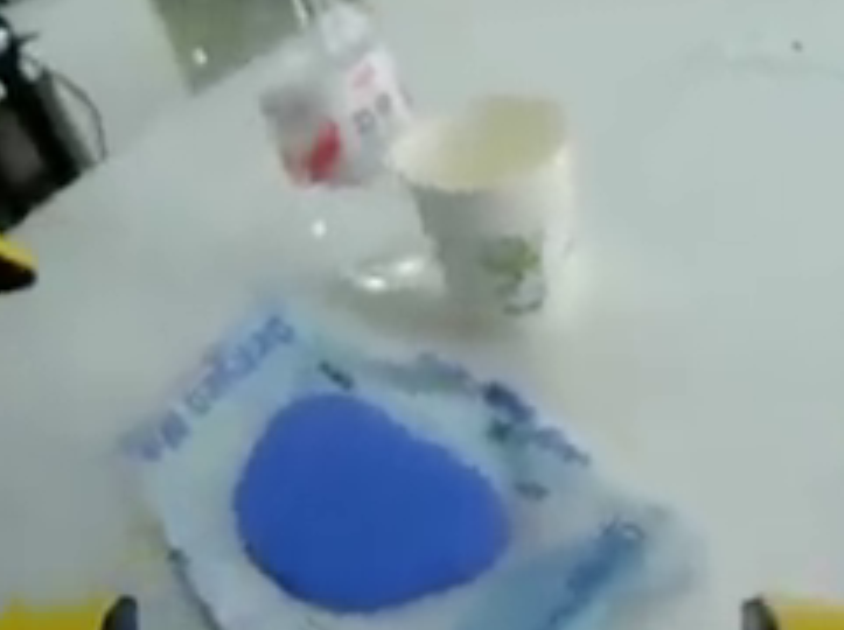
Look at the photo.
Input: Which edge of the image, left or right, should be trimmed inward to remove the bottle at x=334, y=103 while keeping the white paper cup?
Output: left
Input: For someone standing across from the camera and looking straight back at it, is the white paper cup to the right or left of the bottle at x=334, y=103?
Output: left
